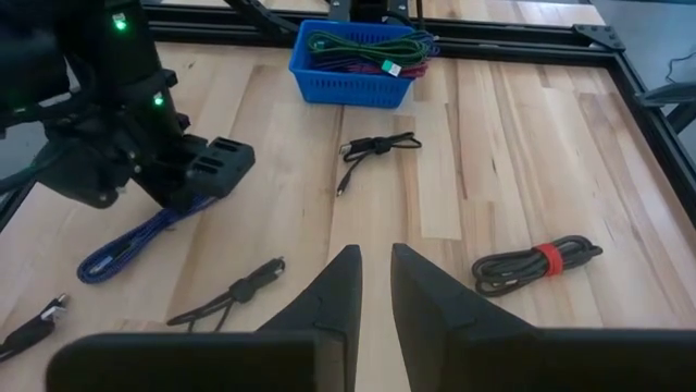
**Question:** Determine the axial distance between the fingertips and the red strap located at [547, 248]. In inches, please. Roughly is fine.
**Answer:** Around 8 in forward.

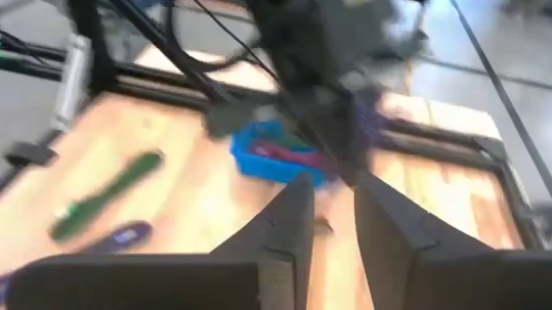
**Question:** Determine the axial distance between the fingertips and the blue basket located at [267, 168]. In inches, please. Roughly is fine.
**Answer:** Around 13 in forward.

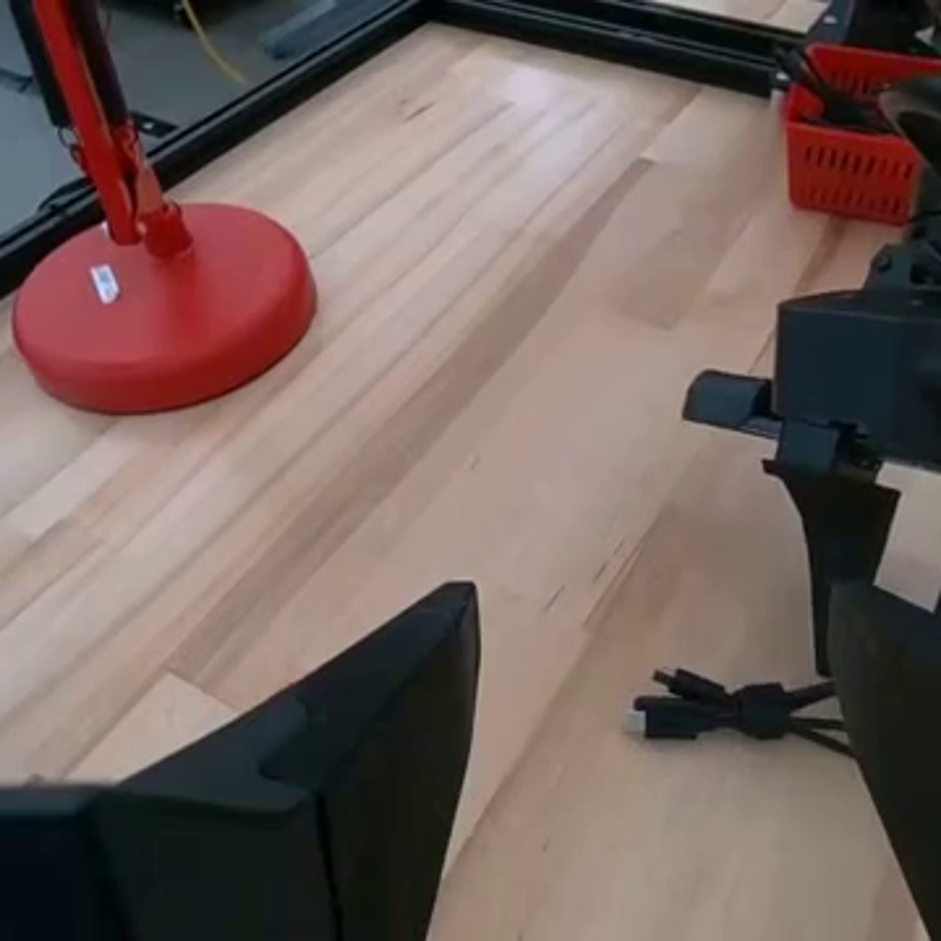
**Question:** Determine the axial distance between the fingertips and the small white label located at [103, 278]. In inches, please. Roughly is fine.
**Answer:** Around 14 in forward.

